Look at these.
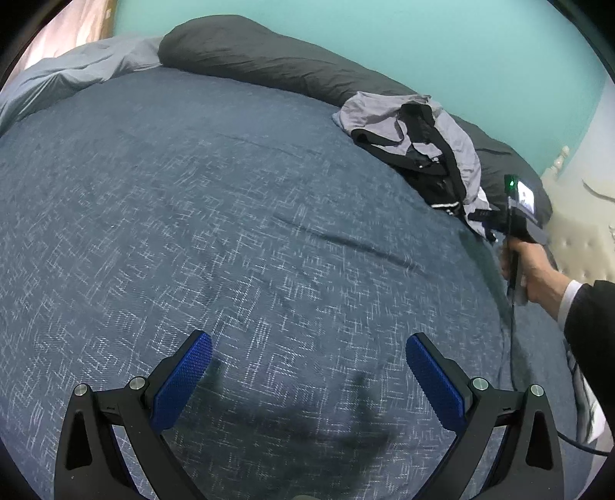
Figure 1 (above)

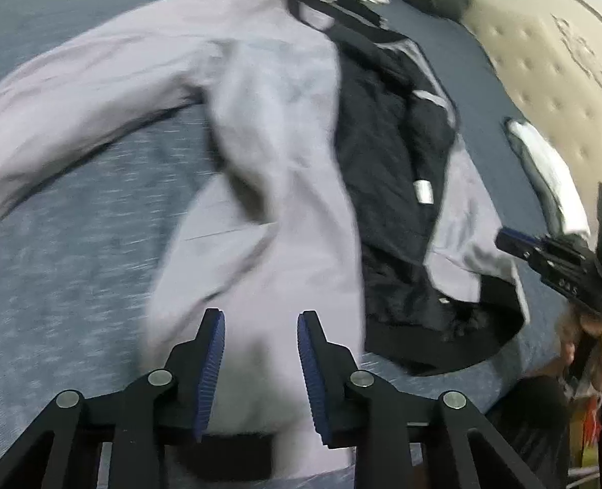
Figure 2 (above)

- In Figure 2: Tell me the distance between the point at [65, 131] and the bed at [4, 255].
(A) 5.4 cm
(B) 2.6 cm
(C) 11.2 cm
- C
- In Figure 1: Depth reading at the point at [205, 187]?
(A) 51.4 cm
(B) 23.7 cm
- B
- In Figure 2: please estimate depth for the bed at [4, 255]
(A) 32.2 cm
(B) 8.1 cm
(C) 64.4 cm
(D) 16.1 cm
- D
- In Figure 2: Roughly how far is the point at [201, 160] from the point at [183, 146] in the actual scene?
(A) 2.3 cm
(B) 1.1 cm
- A
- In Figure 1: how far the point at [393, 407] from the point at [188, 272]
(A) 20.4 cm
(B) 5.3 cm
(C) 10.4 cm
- A
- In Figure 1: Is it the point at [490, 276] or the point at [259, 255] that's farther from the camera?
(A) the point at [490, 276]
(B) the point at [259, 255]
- A
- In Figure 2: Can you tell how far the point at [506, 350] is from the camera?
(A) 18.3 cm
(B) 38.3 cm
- B
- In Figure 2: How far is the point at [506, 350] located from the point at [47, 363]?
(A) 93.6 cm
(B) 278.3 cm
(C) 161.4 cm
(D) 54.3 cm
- D
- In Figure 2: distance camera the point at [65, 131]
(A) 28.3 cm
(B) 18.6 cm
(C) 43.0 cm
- B
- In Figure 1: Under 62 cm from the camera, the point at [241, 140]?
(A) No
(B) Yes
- B
